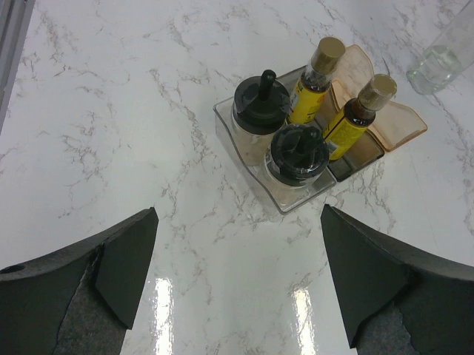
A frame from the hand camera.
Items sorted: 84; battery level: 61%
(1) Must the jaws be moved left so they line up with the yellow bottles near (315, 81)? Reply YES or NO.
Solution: NO.
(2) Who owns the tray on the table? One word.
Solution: Unknown
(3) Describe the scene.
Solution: A small tray on a pale marbled surface holds two bottles of yellow liquid and two containers with black lids. A clear glass or plastic object is at the upper right, and two dark gripper fingers reach in from the bottom.
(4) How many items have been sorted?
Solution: 84 items
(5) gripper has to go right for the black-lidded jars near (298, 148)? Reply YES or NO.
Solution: YES.
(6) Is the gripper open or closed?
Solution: The gripper is open.
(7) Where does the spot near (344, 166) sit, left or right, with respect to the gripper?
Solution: Right.
